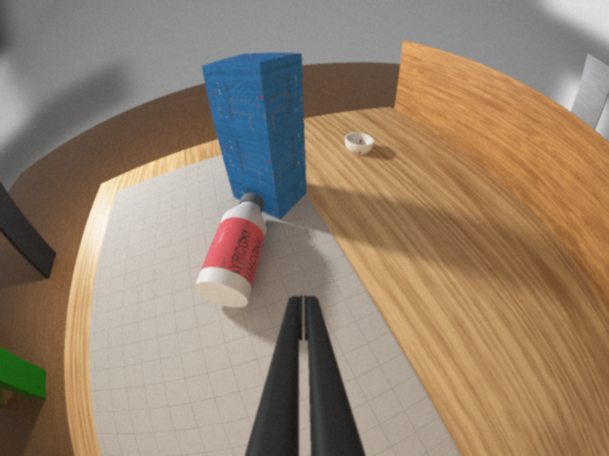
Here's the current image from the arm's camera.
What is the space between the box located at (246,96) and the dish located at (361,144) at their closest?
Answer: 13.5 centimeters.
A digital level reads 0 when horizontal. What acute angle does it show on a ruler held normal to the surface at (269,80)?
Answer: 0°.
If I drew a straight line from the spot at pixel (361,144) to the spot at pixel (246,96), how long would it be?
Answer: 24.6 centimeters.
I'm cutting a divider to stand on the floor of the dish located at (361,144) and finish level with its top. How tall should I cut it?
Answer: 2.0 centimeters.
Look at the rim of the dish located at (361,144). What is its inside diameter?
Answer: 4.7 centimeters.
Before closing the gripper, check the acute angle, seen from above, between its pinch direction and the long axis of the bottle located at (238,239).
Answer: 83°.
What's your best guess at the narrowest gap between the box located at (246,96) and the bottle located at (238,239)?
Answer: 0.4 centimeters.
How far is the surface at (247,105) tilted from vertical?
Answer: 0°.
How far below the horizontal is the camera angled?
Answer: 48°.
